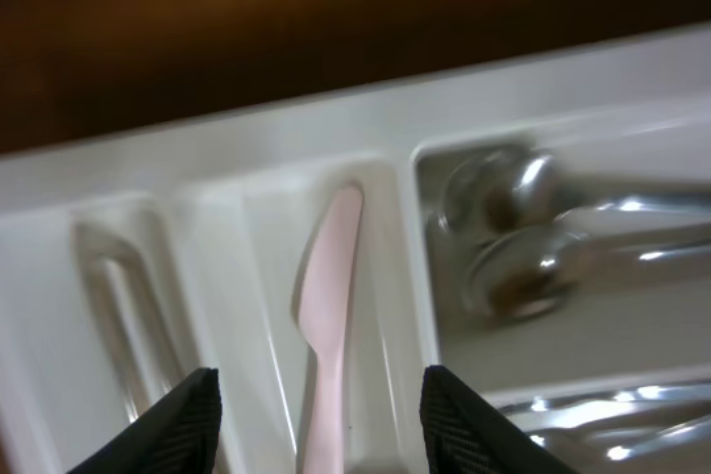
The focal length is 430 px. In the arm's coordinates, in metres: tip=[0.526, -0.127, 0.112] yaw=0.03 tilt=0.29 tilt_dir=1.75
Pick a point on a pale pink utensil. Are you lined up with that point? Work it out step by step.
Pale pink utensil: pixel (324, 303)
Going straight down, the gripper lands at: (331, 270)
Offset right in the picture ≈ -0.004 m
Offset up in the picture ≈ -0.017 m
Picture right, in the arm's axes = (cos(yaw), sin(yaw)) = (cos(0.03), sin(0.03)) = (1.000, 0.030)
Picture up, in the arm's axes = (-sin(yaw), cos(yaw)) = (-0.030, 1.000)
Move = offset right · picture right + offset up · picture up = -0.004 · (1.000, 0.030) + (-0.017) · (-0.030, 1.000) = (-0.003, -0.017) m
Goal = tip + move = (0.526, -0.127) + (-0.003, -0.017) = (0.523, -0.144) m
Distance to move = √((-0.003)² + (-0.017)²) = 0.017 m
Lined up (within 0.02 m)? 0.017 < 0.02, so yes
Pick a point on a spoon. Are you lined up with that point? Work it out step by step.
Spoon: pixel (528, 270)
Going straight down, the gripper lands at: (331, 270)
Offset right in the picture ≈ 0.084 m
Offset up in the picture ≈ 0.005 m
Picture right, in the arm's axes = (cos(yaw), sin(yaw)) = (cos(0.03), sin(0.03)) = (1.000, 0.030)
Picture up, in the arm's axes = (-sin(yaw), cos(yaw)) = (-0.030, 1.000)
Move = offset right · picture right + offset up · picture up = 0.084 · (1.000, 0.030) + 0.005 · (-0.030, 1.000) = (0.084, 0.008) m
Goal = tip + move = (0.526, -0.127) + (0.084, 0.008) = (0.610, -0.119) m
Distance to move = √(0.084² + 0.008²) = 0.084 m
Lined up (within 0.02 m)? 0.084 ≥ 0.02, so no
